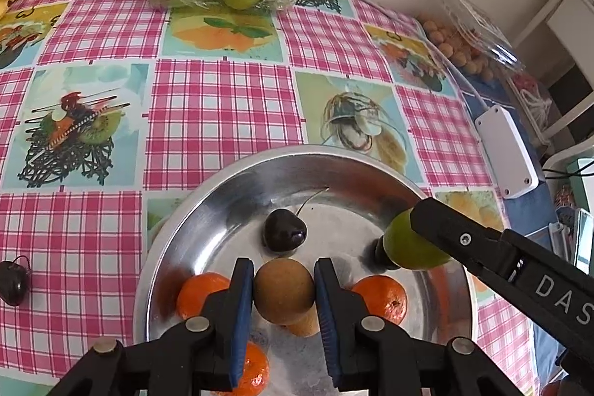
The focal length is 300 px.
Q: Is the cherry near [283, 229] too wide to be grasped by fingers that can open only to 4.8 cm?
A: no
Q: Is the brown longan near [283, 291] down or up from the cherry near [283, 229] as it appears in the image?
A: down
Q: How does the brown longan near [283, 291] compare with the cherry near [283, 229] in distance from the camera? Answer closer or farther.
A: closer
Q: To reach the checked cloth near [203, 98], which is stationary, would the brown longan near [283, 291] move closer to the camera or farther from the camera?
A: farther
